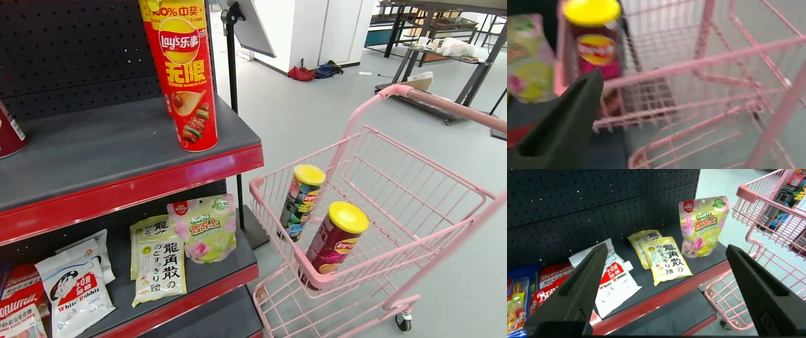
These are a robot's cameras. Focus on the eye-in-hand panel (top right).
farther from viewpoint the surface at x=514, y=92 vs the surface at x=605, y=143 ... The surface at x=605, y=143
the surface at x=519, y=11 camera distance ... 0.782 meters
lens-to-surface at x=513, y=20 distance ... 0.619 meters
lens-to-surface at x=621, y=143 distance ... 1.043 meters
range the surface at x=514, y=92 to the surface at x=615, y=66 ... 0.400 meters
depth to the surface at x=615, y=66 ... 0.402 meters
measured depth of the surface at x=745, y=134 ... 1.035 meters
